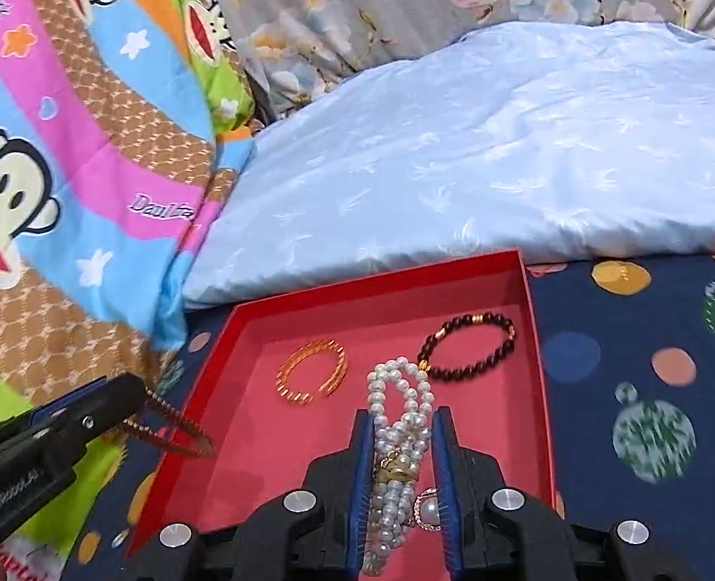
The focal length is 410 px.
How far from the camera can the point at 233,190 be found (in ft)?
2.14

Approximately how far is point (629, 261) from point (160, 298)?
1.550ft

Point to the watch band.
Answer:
(183, 422)

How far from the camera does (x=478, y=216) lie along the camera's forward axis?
0.33 metres

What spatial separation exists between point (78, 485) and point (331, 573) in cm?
39.9

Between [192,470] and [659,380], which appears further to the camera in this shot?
[192,470]

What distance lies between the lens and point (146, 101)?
0.61m

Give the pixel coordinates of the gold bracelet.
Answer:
(311, 371)

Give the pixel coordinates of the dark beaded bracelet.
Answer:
(471, 344)

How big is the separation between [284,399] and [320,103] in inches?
30.31

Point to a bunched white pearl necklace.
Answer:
(397,399)

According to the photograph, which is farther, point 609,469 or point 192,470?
point 192,470

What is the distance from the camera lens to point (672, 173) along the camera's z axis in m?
0.28

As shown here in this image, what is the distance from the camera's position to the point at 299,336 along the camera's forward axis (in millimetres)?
353

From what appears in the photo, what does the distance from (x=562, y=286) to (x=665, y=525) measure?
19.0 cm

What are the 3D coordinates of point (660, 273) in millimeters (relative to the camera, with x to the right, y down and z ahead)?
(227, -18, 248)

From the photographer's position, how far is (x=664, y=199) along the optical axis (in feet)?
0.86

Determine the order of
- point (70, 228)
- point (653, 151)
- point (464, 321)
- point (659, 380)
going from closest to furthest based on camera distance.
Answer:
point (659, 380)
point (464, 321)
point (653, 151)
point (70, 228)

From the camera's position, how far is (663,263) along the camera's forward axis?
9.93 inches

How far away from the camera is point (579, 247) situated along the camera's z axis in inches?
11.04

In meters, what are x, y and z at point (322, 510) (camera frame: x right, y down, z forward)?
(-0.008, 0.043, 0.072)

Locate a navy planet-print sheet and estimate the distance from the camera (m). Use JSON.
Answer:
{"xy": [698, 407], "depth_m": 0.167}
